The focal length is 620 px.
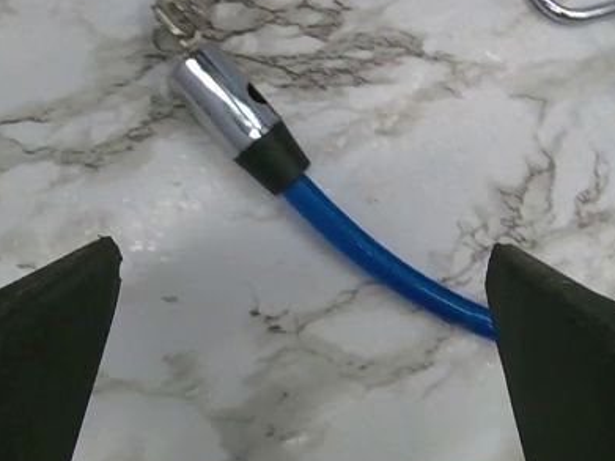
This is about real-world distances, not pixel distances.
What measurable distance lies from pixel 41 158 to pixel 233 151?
74mm

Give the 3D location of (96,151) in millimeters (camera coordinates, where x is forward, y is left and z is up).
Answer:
(240, 82, 31)

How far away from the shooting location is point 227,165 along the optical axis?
24.8cm

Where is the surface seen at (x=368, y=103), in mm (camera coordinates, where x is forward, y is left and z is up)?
(258, -26, 54)

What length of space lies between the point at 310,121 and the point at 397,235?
6.0 cm

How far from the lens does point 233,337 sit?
24.7 cm

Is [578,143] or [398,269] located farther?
[578,143]

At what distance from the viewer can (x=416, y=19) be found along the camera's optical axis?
0.26 m

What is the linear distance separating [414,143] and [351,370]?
0.10 metres

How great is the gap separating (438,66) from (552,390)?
18.5cm

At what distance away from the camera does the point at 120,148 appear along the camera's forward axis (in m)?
0.24

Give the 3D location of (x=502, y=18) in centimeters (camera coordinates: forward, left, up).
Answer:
(27.0, -8.9, 9.6)

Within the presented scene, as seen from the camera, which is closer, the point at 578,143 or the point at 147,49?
the point at 147,49

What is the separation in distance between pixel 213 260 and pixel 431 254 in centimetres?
9.1

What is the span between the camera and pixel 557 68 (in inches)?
10.78

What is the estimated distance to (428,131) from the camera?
26.2 cm

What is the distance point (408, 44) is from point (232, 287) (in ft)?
0.42

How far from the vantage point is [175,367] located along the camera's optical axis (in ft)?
0.80

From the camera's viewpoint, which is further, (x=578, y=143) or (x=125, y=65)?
(x=578, y=143)

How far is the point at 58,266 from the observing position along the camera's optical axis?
5.02 inches

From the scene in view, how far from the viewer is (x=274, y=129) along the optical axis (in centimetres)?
22.8
